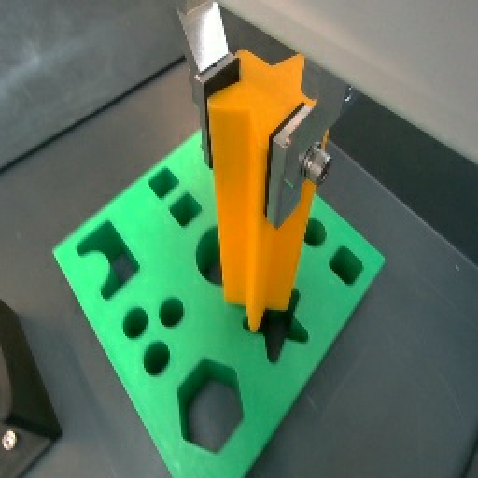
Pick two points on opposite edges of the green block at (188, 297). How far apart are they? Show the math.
Actual size ≈ 24.2 cm
Edge pixels: (81, 226), (308, 378)
Apparent size = √((308 - 81)² + (378 - 226)²) = 273 px
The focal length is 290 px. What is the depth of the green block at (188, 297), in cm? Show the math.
Depth = focal length × actual size / apparent size = 290 × 24.2 / 273 = 25.7 cm
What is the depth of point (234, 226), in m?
0.17
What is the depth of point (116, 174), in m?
0.39
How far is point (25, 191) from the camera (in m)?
0.38
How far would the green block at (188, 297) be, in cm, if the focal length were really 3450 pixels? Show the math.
Depth = focal length × actual size / apparent size = 3450 × 24.2 / 273 = 305.8 cm
